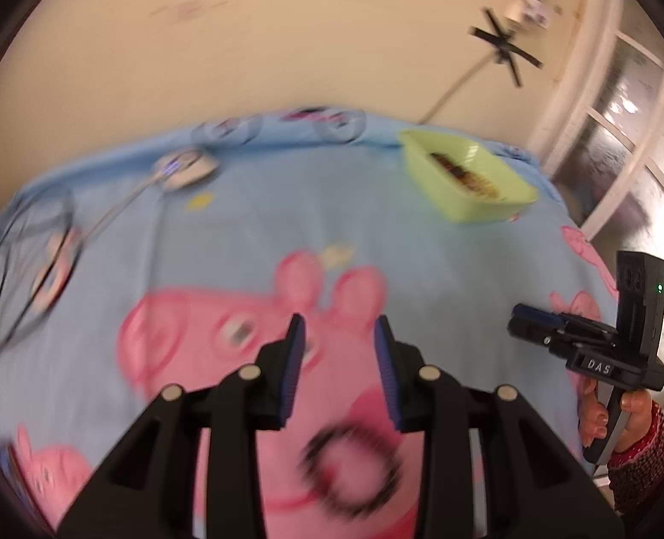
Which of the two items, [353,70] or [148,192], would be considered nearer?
[148,192]

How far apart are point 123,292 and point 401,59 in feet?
1.469

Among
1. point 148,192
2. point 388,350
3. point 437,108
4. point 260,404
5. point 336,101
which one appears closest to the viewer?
point 260,404

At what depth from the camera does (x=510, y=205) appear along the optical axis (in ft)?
0.849

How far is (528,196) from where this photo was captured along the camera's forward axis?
282 mm

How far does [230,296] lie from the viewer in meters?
0.191

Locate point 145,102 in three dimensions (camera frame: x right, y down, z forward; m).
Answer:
(-0.246, -0.216, 0.226)

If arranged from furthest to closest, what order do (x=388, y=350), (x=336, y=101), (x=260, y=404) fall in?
(x=336, y=101), (x=388, y=350), (x=260, y=404)

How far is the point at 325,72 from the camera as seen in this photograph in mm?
286

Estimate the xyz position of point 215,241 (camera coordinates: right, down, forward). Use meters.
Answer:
(-0.104, -0.025, 0.219)

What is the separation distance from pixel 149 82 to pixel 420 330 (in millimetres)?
414

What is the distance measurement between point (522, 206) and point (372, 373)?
288 mm

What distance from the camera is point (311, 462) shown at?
13.0 cm

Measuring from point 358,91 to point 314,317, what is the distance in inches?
12.95

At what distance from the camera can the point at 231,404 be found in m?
0.062

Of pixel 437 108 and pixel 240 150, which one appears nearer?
pixel 240 150

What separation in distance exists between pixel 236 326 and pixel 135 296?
3.81 inches

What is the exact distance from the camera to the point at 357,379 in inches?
6.61

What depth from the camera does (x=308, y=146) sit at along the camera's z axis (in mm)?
330

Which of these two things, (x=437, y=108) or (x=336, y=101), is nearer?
(x=336, y=101)

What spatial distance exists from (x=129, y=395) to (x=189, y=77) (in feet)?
1.136

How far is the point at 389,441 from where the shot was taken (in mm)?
143

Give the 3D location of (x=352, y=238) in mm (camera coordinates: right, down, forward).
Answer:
(19, -29, 244)
